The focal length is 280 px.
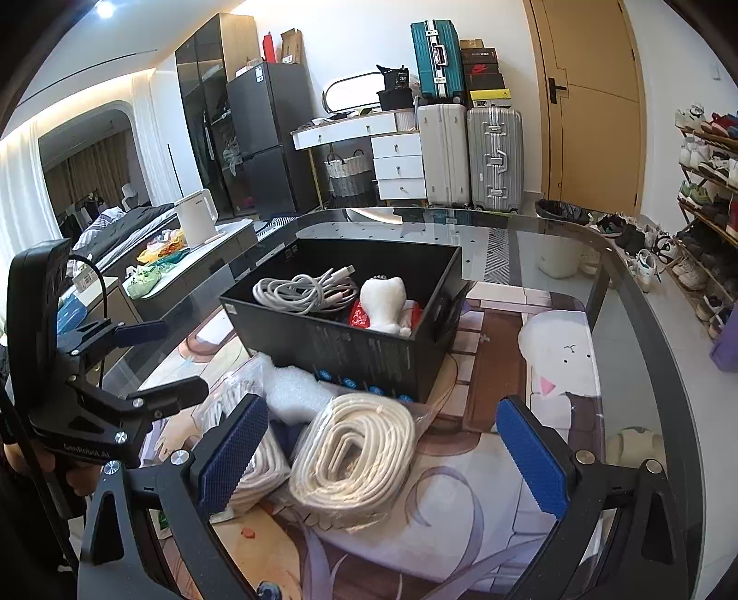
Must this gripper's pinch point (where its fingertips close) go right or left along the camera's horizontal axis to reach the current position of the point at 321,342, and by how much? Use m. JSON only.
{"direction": "left", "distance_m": 0.040}

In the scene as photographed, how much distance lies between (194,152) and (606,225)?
371.7 centimetres

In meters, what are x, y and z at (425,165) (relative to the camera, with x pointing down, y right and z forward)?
(-1.000, 0.279, 1.635)

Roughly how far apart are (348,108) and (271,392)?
2.417 metres

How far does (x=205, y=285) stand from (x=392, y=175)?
5.521ft

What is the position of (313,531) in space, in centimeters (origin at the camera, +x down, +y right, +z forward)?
(12.5, -4.1, 12.9)

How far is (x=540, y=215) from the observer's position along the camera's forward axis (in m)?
0.945

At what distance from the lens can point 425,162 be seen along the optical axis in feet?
5.312

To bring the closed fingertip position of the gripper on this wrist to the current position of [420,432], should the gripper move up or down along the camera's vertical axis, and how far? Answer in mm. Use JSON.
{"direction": "down", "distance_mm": 39}

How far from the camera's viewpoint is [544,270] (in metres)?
0.324

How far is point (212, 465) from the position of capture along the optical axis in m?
0.063

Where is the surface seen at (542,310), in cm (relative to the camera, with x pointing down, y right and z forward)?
(-0.9, 16.2, 25.6)

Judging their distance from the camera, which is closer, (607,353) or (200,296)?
(607,353)

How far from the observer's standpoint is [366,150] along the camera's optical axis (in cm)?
207.2

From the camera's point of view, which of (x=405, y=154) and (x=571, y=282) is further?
(x=405, y=154)

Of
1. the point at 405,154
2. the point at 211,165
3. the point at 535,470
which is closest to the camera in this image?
the point at 535,470

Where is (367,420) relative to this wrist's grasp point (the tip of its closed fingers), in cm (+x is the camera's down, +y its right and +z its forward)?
(2.2, -1.0, 2.9)

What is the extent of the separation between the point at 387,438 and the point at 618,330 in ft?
0.839

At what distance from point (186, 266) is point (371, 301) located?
0.924 m

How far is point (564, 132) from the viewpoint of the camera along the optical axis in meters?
1.437

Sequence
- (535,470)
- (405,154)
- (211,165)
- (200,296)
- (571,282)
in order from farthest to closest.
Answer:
(211,165)
(405,154)
(200,296)
(571,282)
(535,470)

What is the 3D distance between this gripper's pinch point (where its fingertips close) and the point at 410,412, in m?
0.046

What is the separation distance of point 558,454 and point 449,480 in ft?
0.335

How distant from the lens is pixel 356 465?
152 mm

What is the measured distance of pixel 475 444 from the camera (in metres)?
0.164

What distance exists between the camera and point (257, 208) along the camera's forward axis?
90.14 inches
